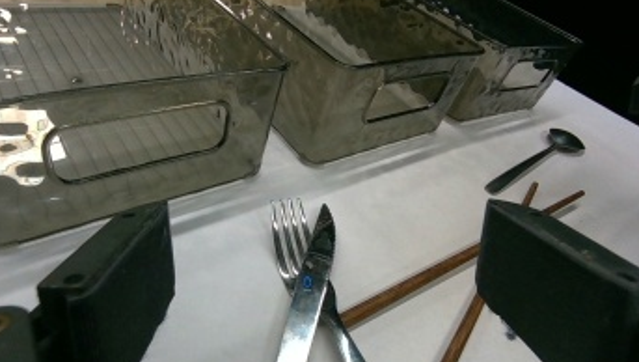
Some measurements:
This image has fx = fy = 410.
Of the spot at pixel (494,249) and the spot at pixel (99,198), the one sitting further away is the spot at pixel (99,198).
Of the spot at pixel (187,273) and the spot at pixel (164,297), the one sitting further away is the spot at pixel (187,273).
Of the spot at pixel (34,21) and the spot at pixel (90,116), the one sitting further away is the spot at pixel (34,21).
From the viewpoint of this photo, the spot at pixel (308,265) is 8.1 inches away.
The real-world distance between the spot at pixel (308,265) and the spot at pixel (164,297) is approximately 4.8 inches.
